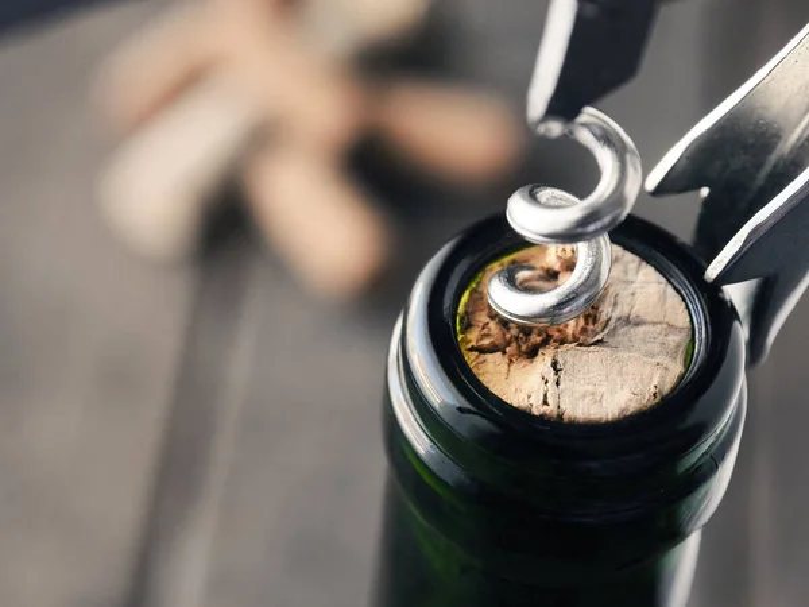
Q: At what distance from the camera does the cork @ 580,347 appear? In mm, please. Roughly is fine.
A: Around 146 mm
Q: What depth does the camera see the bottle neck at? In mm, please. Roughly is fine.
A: Around 137 mm
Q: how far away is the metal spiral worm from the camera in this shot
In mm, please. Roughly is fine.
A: Around 136 mm
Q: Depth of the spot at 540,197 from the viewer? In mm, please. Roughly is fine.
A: Around 139 mm
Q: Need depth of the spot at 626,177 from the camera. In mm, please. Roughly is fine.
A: Around 139 mm
